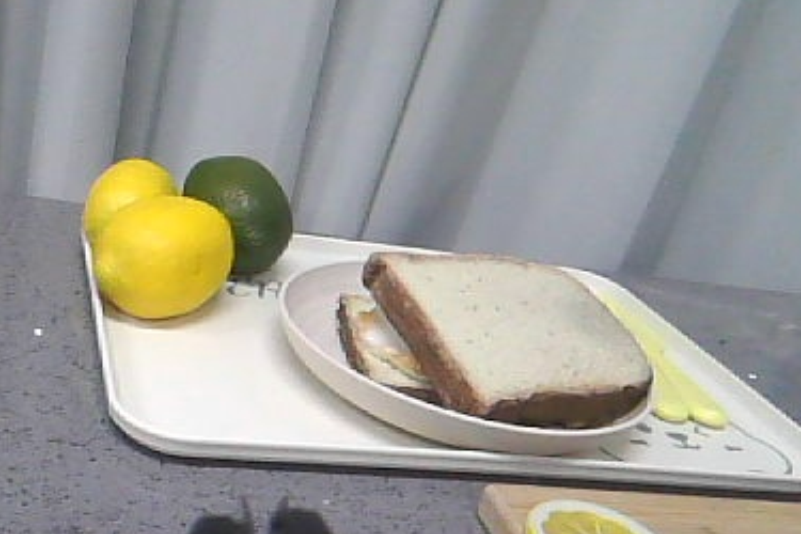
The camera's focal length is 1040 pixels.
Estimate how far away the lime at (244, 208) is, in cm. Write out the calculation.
Real size ≈ 7.2 cm
Opposite edges: (213, 158), (276, 260)
Apparent size = sqrt((276 - 213)^2 + (260 - 158)^2) = 120 px
Distance from the camera = focal length * real size / apparent size = 1040 * 7.2 / 120 = 62.4 cm
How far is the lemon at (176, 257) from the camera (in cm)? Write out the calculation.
Real size ≈ 7.4 cm
Opposite edges: (92, 257), (231, 257)
Apparent size = 231 - 92 = 139 px
Distance from the camera = focal length * real size / apparent size = 1040 * 7.4 / 139 = 55.4 cm
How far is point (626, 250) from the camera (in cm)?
82.1
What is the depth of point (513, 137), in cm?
78.6
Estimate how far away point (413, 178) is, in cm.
75.7
